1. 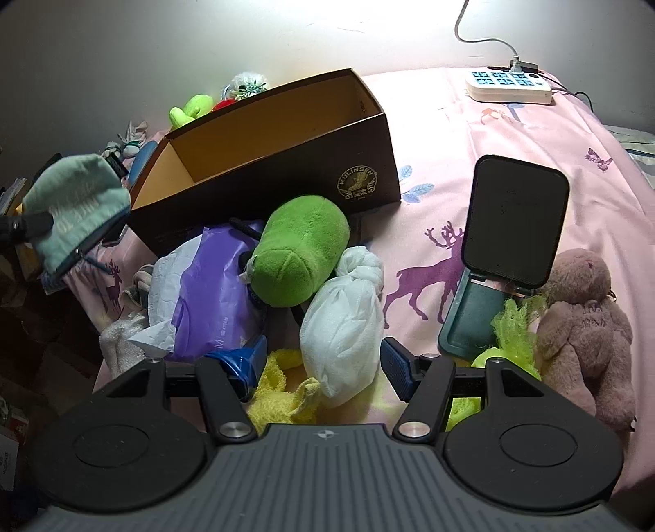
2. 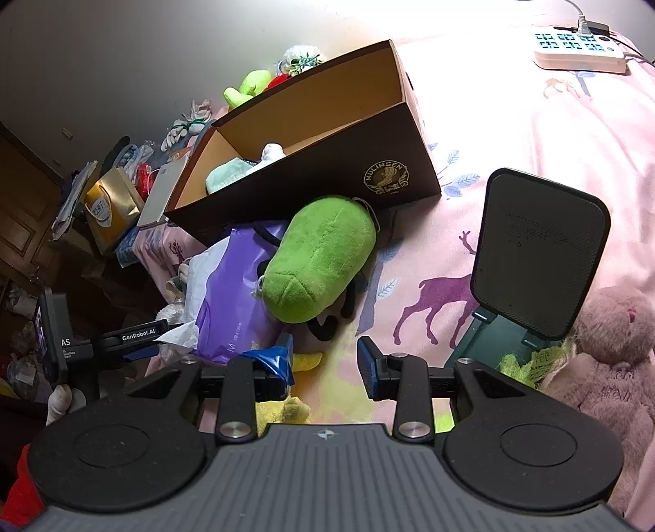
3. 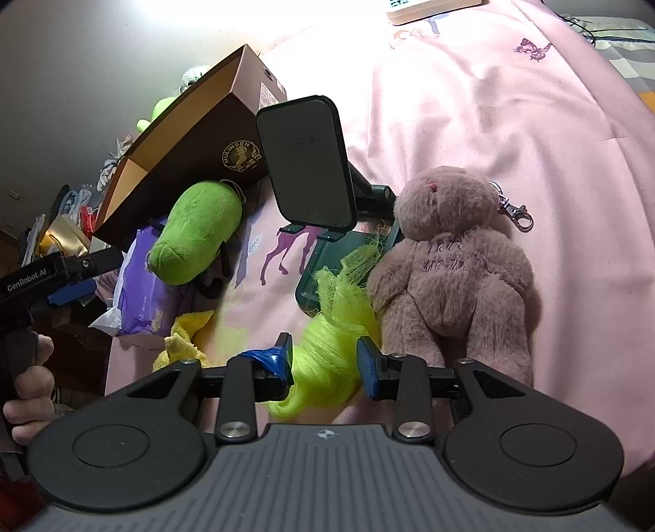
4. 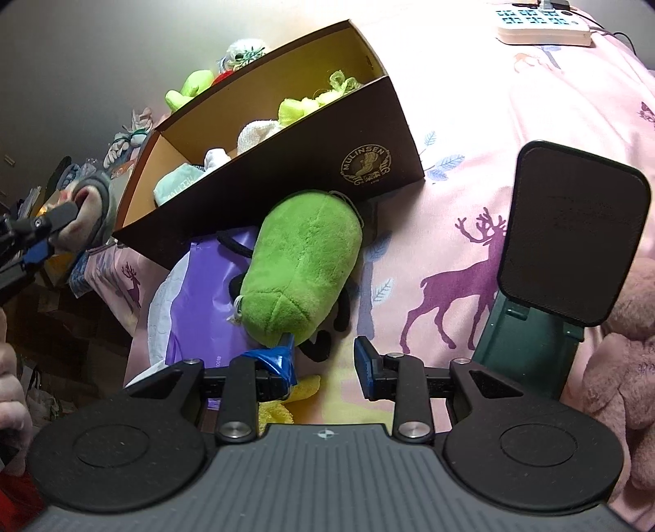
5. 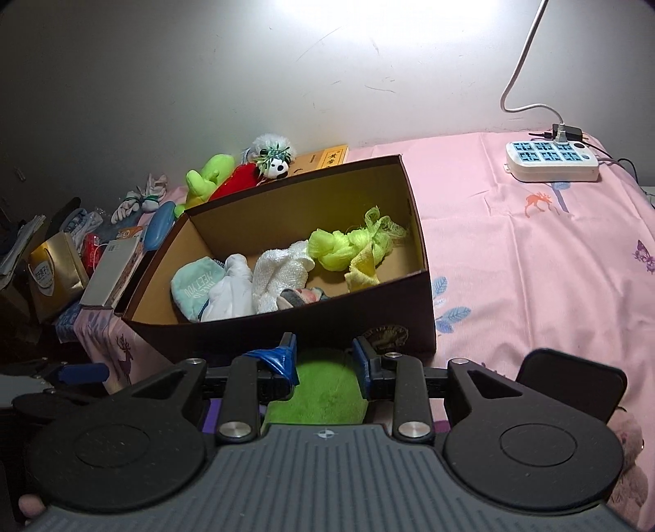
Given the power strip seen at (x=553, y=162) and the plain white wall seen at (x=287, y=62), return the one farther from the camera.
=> The plain white wall.
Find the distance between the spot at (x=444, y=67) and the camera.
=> 47 cm.
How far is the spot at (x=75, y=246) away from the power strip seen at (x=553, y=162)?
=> 114 cm.
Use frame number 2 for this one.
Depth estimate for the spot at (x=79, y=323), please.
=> 168 cm.
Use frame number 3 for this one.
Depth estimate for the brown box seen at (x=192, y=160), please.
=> 30 cm.
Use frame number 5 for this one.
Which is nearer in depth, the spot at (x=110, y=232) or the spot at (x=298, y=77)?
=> The spot at (x=298, y=77).
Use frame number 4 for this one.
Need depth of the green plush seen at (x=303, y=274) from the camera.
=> 19 cm.
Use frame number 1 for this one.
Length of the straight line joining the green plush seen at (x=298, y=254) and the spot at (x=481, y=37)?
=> 67 cm.
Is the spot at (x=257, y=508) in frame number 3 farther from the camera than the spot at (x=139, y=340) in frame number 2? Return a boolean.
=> False
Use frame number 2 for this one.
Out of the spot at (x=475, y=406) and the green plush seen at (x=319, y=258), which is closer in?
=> The spot at (x=475, y=406).
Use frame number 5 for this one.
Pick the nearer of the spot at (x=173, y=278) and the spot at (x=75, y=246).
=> The spot at (x=173, y=278).
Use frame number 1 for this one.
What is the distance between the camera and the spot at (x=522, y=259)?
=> 18 cm.
